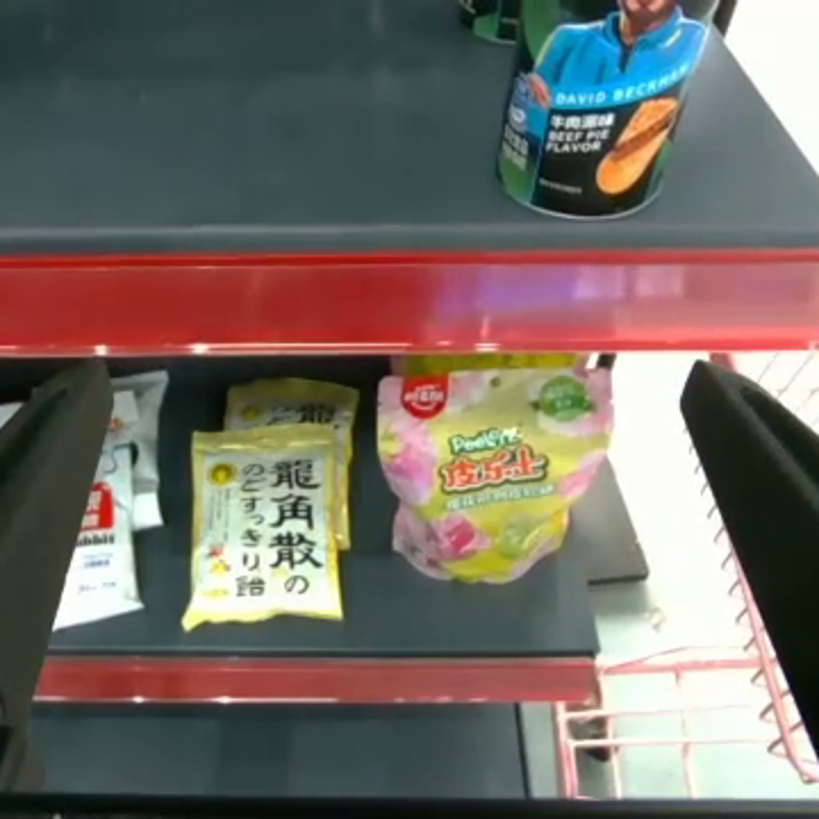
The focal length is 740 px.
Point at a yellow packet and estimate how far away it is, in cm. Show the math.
Pixel: (271, 501)
Endpoints: (262, 618), (271, 425)
Size in pixels = sqrt((271 - 262)**2 + (618 - 425)**2) = 193 px
True size ~ 19.3 cm
Depth = focal length * true size / size in pixels = 740 * 19.3 / 193 = 74.0 cm
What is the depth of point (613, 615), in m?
1.25
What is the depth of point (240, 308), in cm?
29.7
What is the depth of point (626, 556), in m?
1.31
